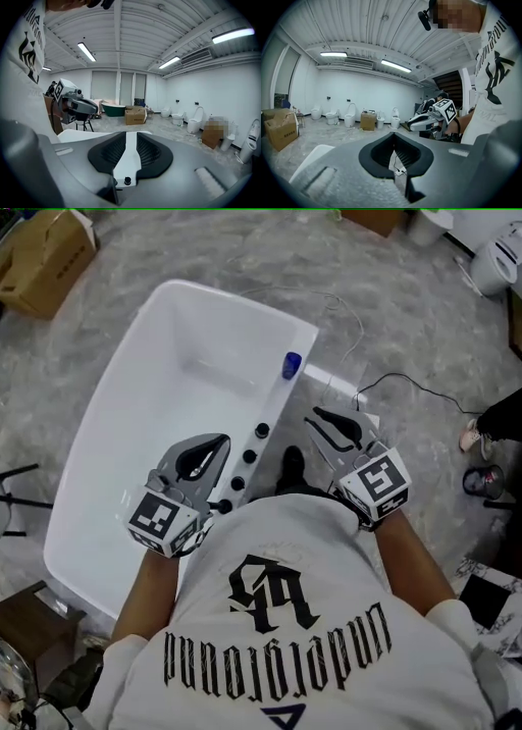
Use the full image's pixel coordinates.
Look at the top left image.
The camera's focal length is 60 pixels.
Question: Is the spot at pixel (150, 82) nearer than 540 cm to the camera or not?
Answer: yes

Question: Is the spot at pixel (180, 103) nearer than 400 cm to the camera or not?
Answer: yes

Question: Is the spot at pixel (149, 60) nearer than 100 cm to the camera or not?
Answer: no

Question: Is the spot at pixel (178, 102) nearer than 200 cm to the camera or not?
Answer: no

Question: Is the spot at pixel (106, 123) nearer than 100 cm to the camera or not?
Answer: no

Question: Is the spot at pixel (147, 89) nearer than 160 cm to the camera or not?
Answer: no

